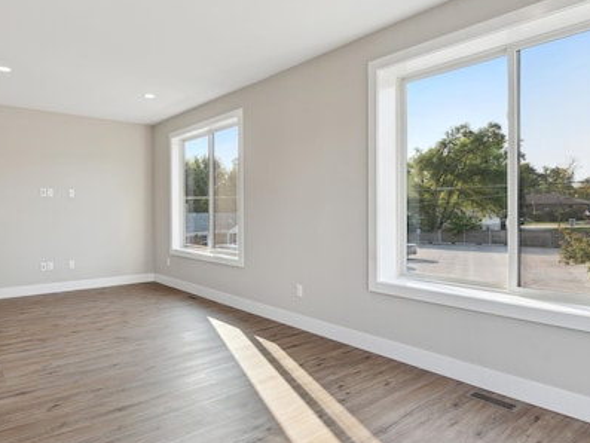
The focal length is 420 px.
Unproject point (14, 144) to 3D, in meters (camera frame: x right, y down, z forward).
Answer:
(-3.99, -1.09, 5.37)

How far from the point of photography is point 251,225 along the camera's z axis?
4.91 meters

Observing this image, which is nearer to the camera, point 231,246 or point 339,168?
point 339,168

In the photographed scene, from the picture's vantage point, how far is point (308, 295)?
4245mm

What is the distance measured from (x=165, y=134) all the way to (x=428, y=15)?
175 inches

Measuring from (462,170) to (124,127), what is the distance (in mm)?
5267

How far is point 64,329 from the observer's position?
13.2 ft

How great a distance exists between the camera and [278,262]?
15.0 feet

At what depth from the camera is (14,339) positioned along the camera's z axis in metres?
3.63

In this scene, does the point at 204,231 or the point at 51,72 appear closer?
the point at 51,72

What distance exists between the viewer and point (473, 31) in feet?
10.2

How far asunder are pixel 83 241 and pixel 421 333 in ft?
16.7

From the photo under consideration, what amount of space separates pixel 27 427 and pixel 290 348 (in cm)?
214

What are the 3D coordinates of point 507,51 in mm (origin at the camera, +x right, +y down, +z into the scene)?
(1461, -1198, 3244)

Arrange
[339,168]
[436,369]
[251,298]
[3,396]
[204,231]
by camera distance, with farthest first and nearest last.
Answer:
[204,231] > [251,298] > [339,168] > [436,369] > [3,396]

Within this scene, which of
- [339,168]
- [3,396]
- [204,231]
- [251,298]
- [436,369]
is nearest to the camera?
[3,396]

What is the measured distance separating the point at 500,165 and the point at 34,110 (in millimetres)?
5832

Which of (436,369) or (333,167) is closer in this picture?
(436,369)

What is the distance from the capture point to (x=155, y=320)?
175 inches

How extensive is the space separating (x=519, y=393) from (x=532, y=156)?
1570mm

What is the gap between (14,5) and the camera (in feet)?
9.02

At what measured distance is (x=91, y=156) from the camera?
20.2 ft

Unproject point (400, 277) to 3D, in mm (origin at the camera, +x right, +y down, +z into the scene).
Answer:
(878, 489, 3787)
